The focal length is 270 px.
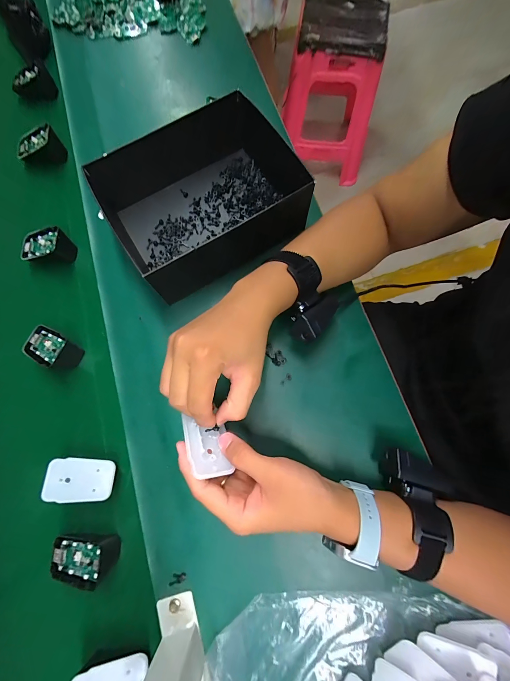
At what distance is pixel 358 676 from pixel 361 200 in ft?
1.689

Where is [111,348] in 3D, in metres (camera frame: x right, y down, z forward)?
(-0.193, 0.011, 0.370)

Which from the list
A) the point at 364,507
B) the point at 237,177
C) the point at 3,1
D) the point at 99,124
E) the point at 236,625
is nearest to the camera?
the point at 364,507

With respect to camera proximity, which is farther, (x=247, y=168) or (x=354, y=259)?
(x=247, y=168)

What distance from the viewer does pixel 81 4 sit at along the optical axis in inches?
21.08

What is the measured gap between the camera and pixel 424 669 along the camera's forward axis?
0.859 feet

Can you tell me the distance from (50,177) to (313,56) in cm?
102.1

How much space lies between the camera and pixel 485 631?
0.281m

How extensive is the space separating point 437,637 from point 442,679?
28 millimetres

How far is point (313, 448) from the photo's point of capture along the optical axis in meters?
0.341

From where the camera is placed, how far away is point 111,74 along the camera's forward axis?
0.512 m

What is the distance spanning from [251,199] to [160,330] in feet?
0.778

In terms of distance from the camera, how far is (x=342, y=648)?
290 millimetres

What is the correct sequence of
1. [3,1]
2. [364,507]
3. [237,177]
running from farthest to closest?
[3,1] > [237,177] > [364,507]

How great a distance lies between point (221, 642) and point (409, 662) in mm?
185

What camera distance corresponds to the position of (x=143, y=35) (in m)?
0.540

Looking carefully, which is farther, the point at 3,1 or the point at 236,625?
the point at 3,1

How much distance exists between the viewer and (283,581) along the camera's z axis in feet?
0.995

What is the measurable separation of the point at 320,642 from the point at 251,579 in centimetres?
9.1

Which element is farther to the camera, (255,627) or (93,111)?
(93,111)

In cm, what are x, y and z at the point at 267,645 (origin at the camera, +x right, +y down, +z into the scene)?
(1.3, 32.0, 28.9)

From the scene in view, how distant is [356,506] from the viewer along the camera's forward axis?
254 mm

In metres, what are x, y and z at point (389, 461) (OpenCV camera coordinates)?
(0.146, 0.131, 0.297)
